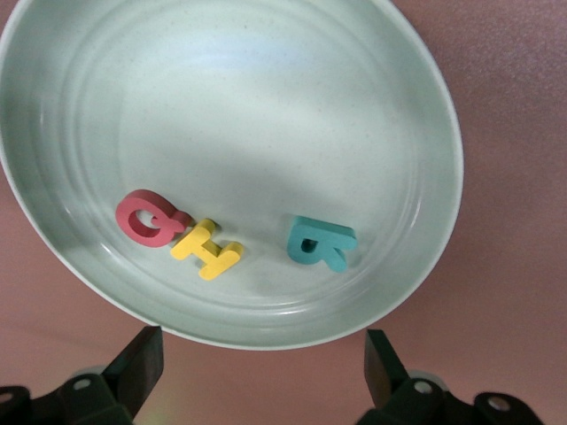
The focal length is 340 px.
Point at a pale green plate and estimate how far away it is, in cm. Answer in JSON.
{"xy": [390, 106], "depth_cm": 14.0}
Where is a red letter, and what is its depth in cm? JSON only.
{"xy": [146, 220], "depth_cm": 18.9}
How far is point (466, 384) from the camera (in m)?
0.255
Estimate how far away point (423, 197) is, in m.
0.153
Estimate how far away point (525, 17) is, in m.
0.125
